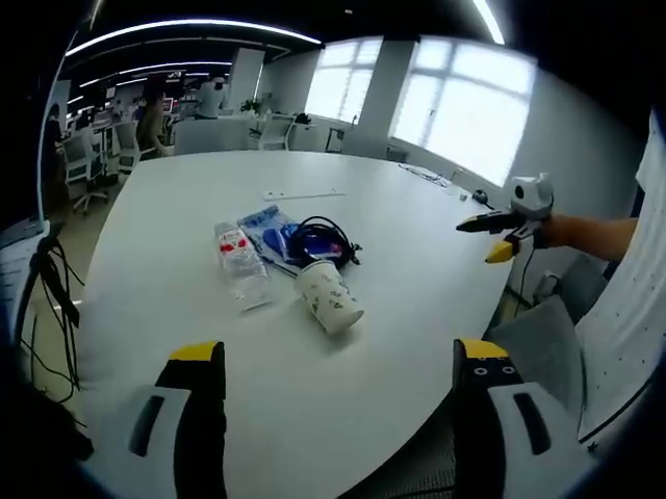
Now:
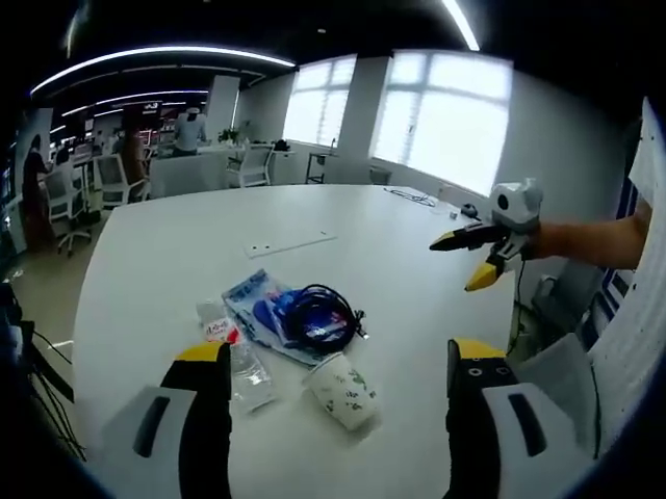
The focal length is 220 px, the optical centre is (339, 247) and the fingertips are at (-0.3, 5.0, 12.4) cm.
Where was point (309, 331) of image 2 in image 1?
[309, 253]
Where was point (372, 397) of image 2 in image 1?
[353, 301]
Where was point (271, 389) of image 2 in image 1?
[268, 292]
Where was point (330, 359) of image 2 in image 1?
[320, 263]
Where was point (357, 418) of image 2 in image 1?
[337, 318]
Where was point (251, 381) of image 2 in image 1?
[252, 279]
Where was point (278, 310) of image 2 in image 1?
[284, 232]
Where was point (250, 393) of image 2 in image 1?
[250, 293]
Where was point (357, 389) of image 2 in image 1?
[341, 290]
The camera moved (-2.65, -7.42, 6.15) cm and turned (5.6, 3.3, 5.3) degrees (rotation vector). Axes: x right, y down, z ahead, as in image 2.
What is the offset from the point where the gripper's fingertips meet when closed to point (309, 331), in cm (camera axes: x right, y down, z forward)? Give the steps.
In image 1: (309, 253)
Lens distortion: too large to triangulate
Estimated depth ≈ 31.2 cm
Right of the camera ≈ -4.4 cm
Down from the camera ≈ 12.7 cm
From the fingertips = (right, down, depth) − fingertips = (-4.4, 12.7, 31.2) − (-0.3, 5.0, 12.4) = (-4.1, 7.7, 18.8) cm
Would the fingertips close on that exact spot? no
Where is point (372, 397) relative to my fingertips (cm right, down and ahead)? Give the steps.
In image 1: (353, 301)
Lens distortion: too large to triangulate
Estimated depth ≈ 19.9 cm
Right of the camera ≈ 3.6 cm
Down from the camera ≈ 16.5 cm
From the fingertips = (right, down, depth) − fingertips = (3.6, 16.5, 19.9) − (-0.3, 5.0, 12.4) = (3.9, 11.5, 7.5) cm
Would the fingertips close on that exact spot? no
